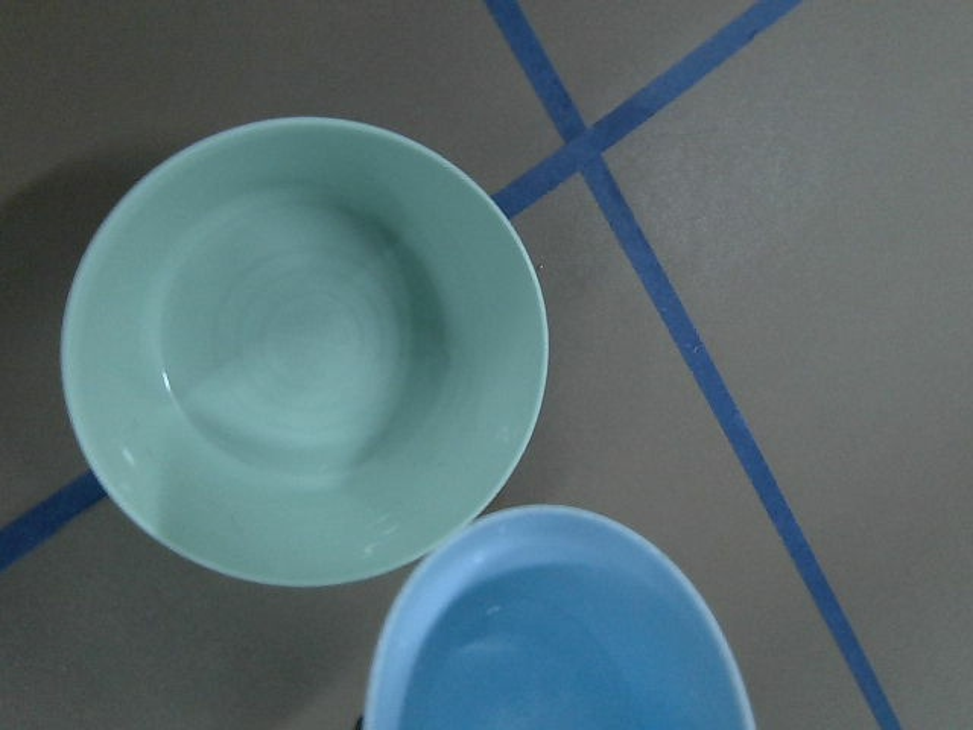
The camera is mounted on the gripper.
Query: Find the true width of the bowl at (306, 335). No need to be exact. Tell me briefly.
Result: Looks like 0.12 meters.
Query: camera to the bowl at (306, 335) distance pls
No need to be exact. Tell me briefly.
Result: Approximately 0.21 meters.
